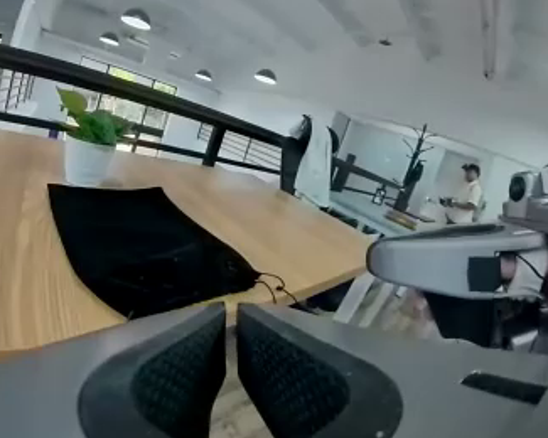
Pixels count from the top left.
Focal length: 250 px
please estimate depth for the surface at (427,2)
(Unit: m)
approximately 2.674 m
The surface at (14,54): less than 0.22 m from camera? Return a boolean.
false
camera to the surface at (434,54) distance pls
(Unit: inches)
approximately 154.9 in
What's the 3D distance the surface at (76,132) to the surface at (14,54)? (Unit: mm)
approximately 578 mm
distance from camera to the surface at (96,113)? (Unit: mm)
approximately 412 mm
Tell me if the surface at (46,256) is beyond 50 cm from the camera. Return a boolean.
false
